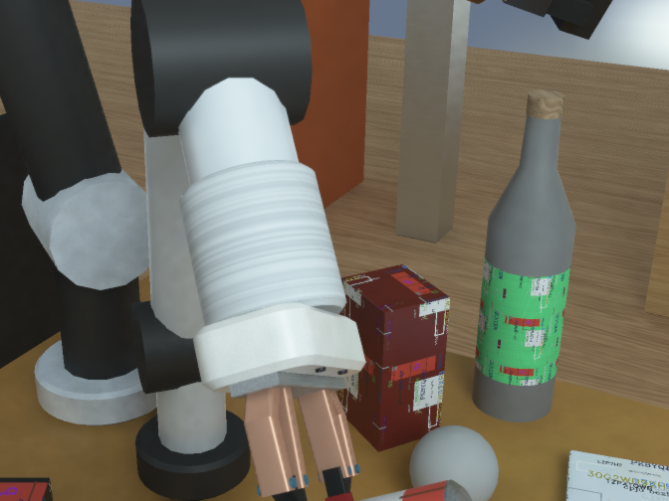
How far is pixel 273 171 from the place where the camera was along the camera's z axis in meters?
0.453

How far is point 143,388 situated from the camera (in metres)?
0.759

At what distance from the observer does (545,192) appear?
0.818 meters

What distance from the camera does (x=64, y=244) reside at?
0.794 m

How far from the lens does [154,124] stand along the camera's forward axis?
475 millimetres

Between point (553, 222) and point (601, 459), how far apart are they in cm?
20.6

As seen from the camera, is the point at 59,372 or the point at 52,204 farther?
the point at 59,372

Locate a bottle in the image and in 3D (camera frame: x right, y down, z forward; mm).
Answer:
(526, 276), at (165, 23, 834)

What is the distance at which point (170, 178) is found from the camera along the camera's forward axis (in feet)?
2.169

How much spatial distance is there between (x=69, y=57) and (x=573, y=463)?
1.751 feet

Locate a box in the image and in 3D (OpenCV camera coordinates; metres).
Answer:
(395, 355), at (0.052, 0.089, 0.814)

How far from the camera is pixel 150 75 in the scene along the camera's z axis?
46.4 centimetres

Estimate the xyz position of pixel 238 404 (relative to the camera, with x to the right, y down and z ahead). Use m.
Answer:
(-0.091, 0.146, 0.912)

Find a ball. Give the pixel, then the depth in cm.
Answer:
(456, 460), 74.0 cm

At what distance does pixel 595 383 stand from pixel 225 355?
1869 mm

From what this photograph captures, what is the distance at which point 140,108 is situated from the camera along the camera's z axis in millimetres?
512

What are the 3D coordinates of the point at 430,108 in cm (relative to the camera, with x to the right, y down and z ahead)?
(26.8, -39.6, 269.0)

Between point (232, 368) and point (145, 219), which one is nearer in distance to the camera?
point (232, 368)

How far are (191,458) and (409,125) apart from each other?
6.750ft

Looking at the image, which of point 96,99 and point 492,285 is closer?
point 96,99
